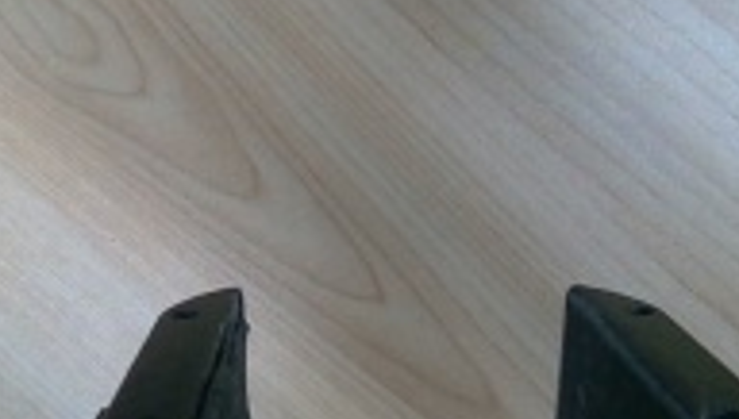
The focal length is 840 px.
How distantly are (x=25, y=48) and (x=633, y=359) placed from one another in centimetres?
16.8

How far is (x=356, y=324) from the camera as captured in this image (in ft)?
0.669

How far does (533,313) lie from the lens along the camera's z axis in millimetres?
206

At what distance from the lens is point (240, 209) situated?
20.3cm

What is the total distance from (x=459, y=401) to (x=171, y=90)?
10.3cm

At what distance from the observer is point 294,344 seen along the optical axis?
0.203 meters

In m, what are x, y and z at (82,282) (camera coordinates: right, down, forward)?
(-0.070, 0.018, 0.200)

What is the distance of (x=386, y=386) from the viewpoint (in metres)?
0.204

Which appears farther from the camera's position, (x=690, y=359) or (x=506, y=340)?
(x=506, y=340)

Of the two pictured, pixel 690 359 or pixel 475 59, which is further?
pixel 475 59

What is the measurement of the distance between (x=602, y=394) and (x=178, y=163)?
0.445ft

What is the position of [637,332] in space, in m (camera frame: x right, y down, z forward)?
(0.028, 0.013, 0.089)

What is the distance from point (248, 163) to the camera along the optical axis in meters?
0.203

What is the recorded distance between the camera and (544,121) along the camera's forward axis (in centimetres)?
20.7

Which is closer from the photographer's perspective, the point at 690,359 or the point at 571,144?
the point at 690,359

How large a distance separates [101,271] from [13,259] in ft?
0.071

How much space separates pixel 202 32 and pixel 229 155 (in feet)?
0.097

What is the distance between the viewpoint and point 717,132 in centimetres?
20.9

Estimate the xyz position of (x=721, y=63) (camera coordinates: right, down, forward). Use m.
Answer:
(0.085, -0.035, 0.209)

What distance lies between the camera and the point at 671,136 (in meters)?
0.208
